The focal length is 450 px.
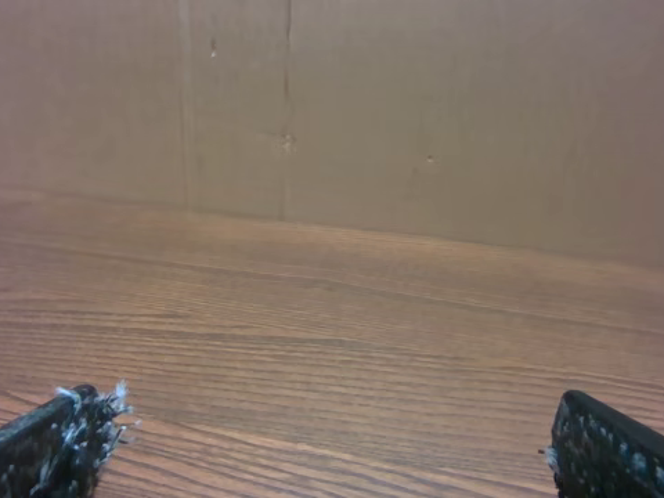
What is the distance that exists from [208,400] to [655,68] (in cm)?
58.4

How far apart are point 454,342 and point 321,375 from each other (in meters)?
0.133

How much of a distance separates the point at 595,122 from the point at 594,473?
1.842 feet

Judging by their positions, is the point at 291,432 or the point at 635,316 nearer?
the point at 291,432

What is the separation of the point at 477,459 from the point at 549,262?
355mm

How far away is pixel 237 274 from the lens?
0.504 meters

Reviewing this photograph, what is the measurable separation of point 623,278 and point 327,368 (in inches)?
15.99

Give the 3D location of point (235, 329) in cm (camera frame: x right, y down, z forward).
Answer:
(-8.8, 7.4, 41.5)

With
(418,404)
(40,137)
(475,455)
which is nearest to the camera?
(475,455)

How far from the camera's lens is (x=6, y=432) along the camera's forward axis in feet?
0.231

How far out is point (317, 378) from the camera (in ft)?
1.189

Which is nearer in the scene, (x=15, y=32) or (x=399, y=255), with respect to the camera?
(x=399, y=255)

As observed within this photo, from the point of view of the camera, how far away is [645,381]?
0.380 metres

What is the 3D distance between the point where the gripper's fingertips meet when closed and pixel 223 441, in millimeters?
241

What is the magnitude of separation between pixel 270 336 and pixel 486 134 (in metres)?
0.368

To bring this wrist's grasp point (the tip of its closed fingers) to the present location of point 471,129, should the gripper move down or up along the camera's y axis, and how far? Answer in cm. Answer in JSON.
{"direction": "up", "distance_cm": 18.5}

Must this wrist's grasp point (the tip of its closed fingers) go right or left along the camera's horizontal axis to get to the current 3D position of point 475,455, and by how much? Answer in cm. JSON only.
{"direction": "right", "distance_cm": 9.6}

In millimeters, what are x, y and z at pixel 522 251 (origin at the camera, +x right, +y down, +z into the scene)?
(258, 3, 603)

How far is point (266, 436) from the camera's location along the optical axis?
1.016 feet

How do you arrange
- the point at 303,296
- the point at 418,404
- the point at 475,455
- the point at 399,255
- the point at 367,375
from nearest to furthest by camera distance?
1. the point at 475,455
2. the point at 418,404
3. the point at 367,375
4. the point at 303,296
5. the point at 399,255

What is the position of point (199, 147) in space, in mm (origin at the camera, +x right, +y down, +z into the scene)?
(-185, -143, 632)

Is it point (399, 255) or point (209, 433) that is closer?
point (209, 433)

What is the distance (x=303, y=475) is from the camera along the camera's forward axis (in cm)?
28.4

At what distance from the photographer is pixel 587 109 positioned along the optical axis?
530 millimetres

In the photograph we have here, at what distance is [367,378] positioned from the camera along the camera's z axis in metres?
0.365

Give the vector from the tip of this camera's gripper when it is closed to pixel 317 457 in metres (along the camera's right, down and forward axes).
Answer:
(-0.011, 0.103, 0.202)

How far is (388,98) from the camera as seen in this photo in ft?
1.846
